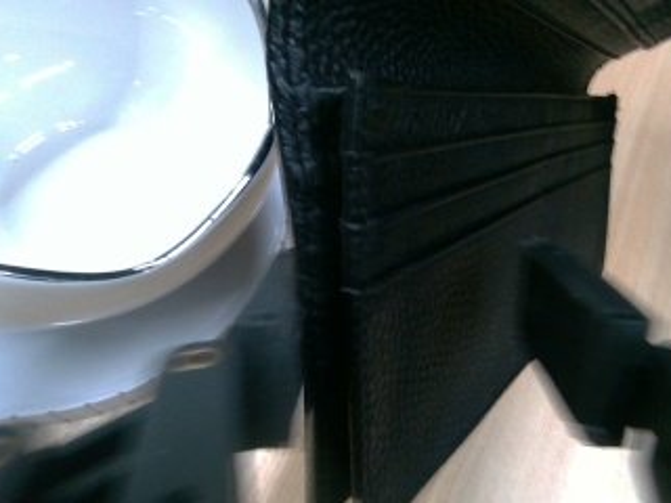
Operator: Which of these two is further from the camera: the point at 642,407, the point at 665,227?
Robot: As for the point at 642,407 and the point at 665,227, the farther away is the point at 665,227.
Operator: Is the point at 95,172 nearer to the point the photo was taken from than the point at 177,244? Answer yes or no.
Robot: No.
Operator: what depth is the point at 552,466 at
Robot: In camera coordinates, the point at 552,466 has a depth of 17.4 centimetres.
Operator: Distance of the point at 265,466 from camera < 40 centimetres? Answer yes or no.
Robot: Yes.
Operator: What's the depth of the point at 156,135 in this frame?
Robot: The point at 156,135 appears at a camera distance of 20.0 centimetres.
Operator: Tell me the distance between the point at 177,244 and the point at 265,466.
Robot: A straight line from the point at 177,244 to the point at 265,466 would be 8.9 centimetres long.
